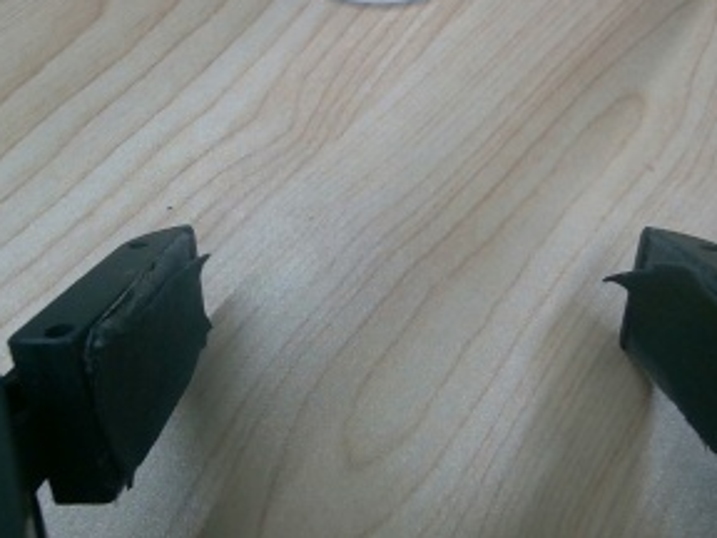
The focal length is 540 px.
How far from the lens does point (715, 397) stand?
0.228 feet

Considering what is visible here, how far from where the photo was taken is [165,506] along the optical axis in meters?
0.090

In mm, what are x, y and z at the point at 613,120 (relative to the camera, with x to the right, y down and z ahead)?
(59, -34, 122)

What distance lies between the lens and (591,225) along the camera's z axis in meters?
0.111

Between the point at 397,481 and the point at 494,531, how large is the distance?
0.058 feet

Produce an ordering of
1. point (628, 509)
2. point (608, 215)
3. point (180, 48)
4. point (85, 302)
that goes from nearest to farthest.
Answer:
1. point (85, 302)
2. point (628, 509)
3. point (608, 215)
4. point (180, 48)

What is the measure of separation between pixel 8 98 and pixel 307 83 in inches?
2.74

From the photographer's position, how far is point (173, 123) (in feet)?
0.404

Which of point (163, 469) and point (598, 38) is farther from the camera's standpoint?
point (598, 38)

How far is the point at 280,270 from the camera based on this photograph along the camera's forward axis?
0.353 ft

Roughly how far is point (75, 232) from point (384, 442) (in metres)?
0.075

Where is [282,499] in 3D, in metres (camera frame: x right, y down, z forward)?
(-0.013, 0.038, 0.090)

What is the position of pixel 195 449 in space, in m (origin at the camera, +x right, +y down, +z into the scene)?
(-0.028, 0.031, 0.094)

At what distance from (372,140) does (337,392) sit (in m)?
0.056

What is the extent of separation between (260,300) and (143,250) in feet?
0.092

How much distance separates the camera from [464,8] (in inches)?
5.41

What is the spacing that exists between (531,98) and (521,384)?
0.222 ft

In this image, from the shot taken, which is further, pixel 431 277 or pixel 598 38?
pixel 598 38

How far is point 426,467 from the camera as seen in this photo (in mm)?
92

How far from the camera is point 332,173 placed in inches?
4.61

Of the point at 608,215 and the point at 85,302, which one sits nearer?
the point at 85,302

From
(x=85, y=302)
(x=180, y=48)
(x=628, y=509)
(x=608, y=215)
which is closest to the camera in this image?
(x=85, y=302)

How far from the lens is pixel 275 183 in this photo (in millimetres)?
116
